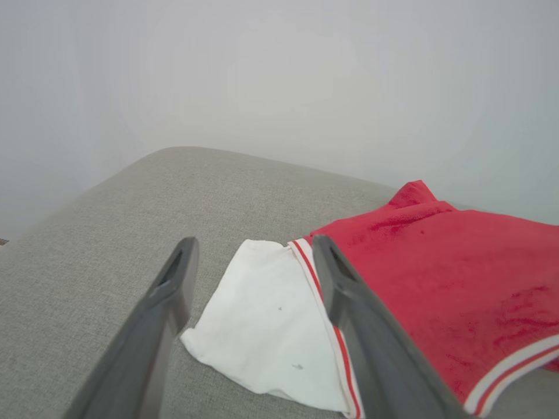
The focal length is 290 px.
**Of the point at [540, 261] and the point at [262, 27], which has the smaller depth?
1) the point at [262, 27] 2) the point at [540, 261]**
2

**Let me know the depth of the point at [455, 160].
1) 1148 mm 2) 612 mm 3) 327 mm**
2

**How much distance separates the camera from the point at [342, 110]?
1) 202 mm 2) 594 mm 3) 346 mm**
2

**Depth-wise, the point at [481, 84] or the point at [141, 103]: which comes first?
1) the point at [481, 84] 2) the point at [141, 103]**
1

